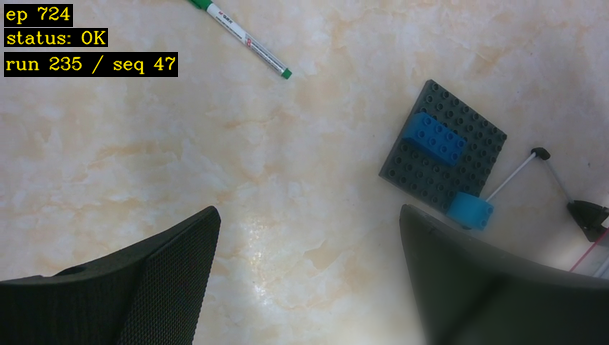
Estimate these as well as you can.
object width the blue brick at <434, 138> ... 4 cm
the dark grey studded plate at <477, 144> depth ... 37 cm
